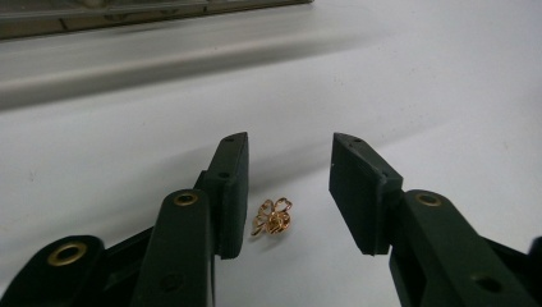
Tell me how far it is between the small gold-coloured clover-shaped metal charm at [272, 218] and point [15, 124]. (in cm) approx. 11.5 centimetres
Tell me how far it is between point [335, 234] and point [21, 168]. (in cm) approx. 13.5 centimetres
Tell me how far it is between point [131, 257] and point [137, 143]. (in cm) approx. 7.1 centimetres
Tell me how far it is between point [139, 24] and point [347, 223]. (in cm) approx. 14.7 centimetres
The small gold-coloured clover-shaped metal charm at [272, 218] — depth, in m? approx. 0.122 metres
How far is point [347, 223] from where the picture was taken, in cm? approx. 9.3 centimetres
